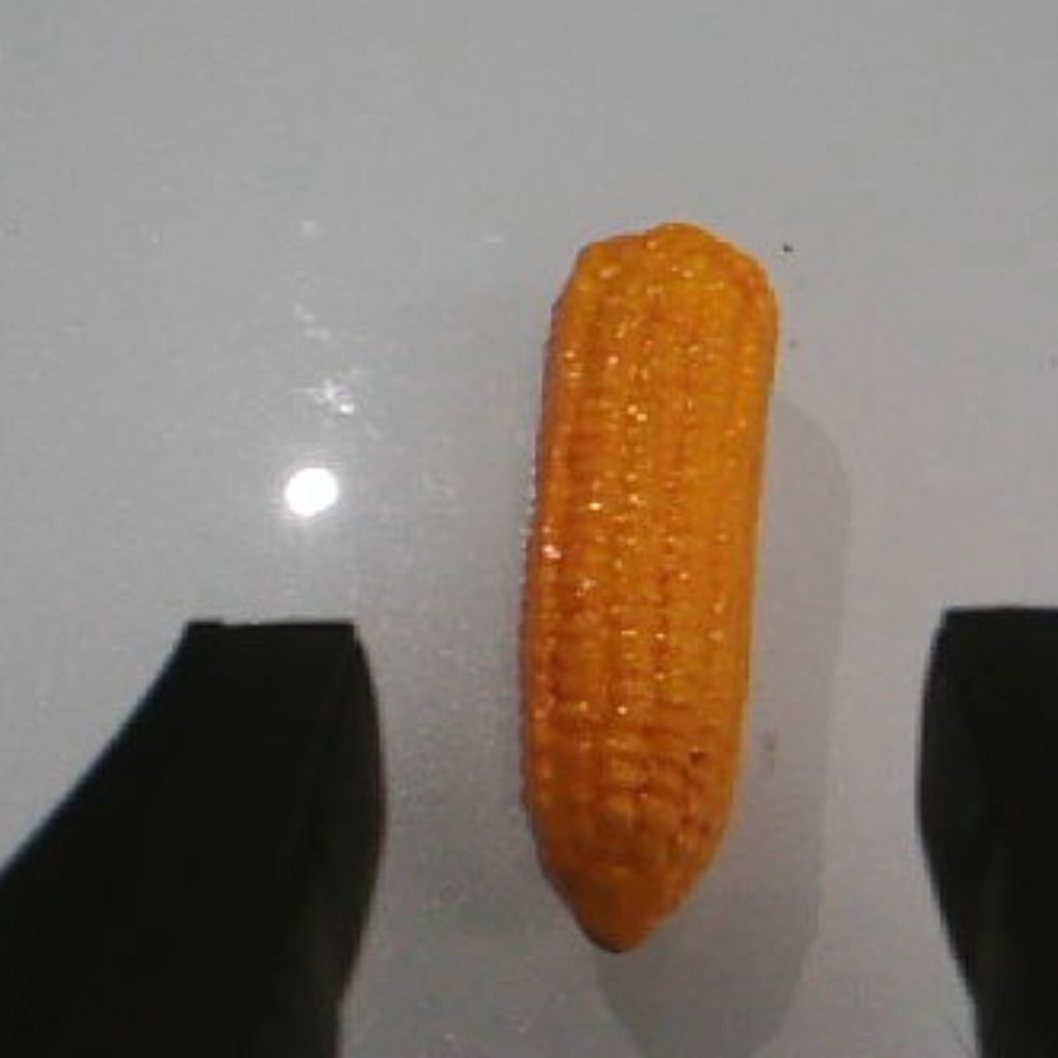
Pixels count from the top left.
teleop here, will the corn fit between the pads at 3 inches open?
yes
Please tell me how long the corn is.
around 5.3 inches
